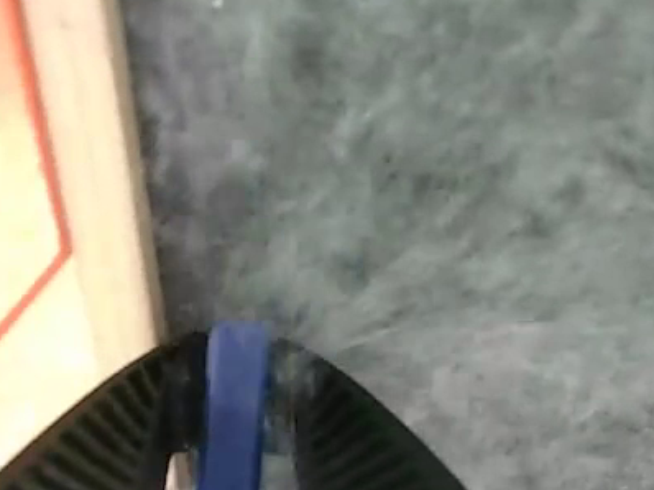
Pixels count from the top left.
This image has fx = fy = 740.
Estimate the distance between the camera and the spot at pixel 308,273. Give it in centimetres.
The camera is 12.8 cm from the spot at pixel 308,273.
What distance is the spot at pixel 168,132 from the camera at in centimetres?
That's 11.4 cm.
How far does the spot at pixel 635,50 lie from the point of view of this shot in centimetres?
11.0 cm from the camera.
